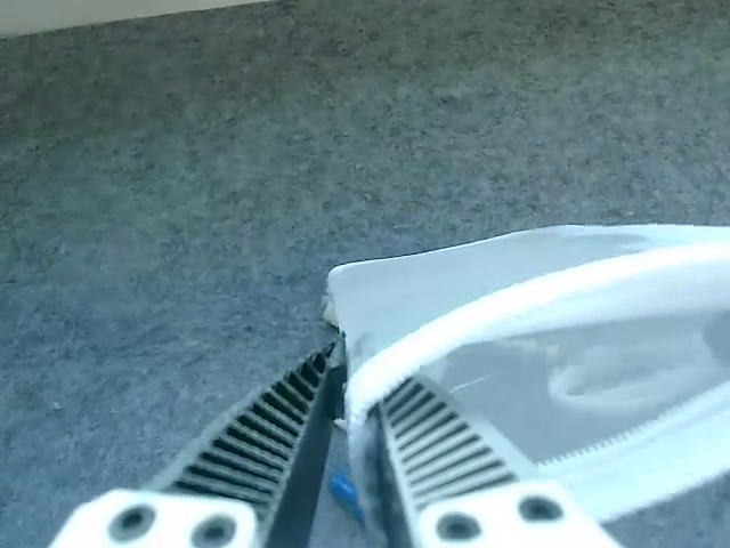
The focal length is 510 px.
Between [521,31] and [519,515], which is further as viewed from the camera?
[521,31]

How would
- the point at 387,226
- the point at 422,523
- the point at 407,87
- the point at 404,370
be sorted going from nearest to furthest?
1. the point at 422,523
2. the point at 404,370
3. the point at 387,226
4. the point at 407,87

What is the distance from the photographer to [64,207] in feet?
1.249

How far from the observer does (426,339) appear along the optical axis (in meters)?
0.111

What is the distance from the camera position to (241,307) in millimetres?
340

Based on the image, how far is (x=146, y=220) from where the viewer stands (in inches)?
14.60

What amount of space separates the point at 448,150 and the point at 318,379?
0.956ft

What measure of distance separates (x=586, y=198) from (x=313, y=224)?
0.617ft

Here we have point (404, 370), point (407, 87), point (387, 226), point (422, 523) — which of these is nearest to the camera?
point (422, 523)

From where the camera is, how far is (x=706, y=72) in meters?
0.387

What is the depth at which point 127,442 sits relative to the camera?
0.311 m

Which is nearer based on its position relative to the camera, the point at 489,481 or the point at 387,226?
the point at 489,481

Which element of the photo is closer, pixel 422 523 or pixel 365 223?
pixel 422 523

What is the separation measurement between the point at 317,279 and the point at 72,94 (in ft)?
0.879

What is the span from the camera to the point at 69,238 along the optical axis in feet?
1.214

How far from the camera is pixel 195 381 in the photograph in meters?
0.323

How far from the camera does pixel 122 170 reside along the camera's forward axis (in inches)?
15.35

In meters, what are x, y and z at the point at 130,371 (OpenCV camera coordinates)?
(-0.148, 0.062, 0.328)

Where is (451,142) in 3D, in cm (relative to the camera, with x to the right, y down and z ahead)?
(6.3, -9.6, 37.8)

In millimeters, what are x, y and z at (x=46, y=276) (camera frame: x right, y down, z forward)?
(-221, 3, 359)

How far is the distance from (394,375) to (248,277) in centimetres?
25.5

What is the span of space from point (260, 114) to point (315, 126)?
0.045 metres

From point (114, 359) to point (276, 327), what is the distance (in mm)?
106
